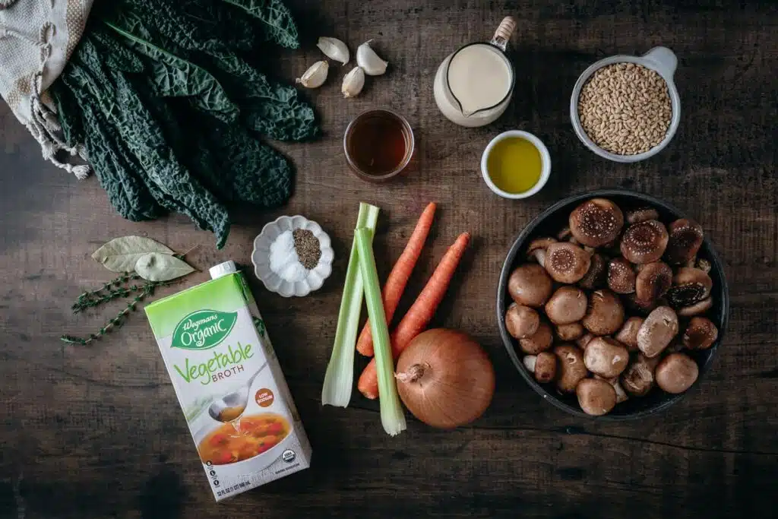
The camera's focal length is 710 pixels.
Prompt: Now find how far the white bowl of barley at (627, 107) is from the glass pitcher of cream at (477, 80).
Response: About 15.1 cm.

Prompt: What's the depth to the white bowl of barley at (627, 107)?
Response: About 70.1 cm.

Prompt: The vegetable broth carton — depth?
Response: About 68.7 cm.

